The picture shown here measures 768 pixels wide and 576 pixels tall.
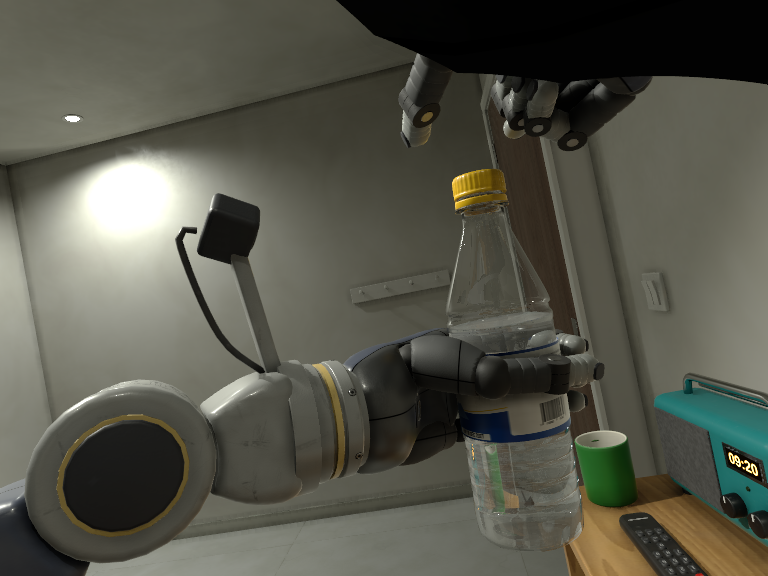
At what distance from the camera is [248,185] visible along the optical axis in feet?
9.527

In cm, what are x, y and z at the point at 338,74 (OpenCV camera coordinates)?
(-27.0, -126.6, 275.8)

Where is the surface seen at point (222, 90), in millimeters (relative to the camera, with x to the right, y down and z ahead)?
(-930, -1137, 2679)

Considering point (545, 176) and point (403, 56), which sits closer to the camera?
point (545, 176)

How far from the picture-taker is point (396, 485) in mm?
2797

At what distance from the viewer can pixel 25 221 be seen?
3.082 meters

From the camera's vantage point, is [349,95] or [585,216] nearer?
[585,216]

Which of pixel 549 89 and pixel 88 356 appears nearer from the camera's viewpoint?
pixel 549 89

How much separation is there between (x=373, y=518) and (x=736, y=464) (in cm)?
248.1

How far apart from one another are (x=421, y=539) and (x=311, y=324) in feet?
4.355

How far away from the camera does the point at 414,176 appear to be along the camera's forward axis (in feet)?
9.134

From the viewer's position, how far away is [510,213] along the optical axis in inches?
80.71

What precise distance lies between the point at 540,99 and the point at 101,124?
128.46 inches

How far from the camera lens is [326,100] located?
112.05 inches

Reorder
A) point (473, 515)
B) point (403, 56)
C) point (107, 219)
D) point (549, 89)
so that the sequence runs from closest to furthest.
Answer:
point (549, 89)
point (473, 515)
point (403, 56)
point (107, 219)

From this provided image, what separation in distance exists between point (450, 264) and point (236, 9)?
65.43 inches

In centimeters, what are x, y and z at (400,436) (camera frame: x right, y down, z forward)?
(0.8, 7.6, 23.9)

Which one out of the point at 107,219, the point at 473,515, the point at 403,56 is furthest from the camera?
the point at 107,219

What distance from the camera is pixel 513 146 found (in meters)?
1.725

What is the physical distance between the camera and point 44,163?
306.6 cm

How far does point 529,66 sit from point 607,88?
216 millimetres

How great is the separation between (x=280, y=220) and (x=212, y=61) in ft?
3.035

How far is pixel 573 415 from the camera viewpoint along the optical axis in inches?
64.06
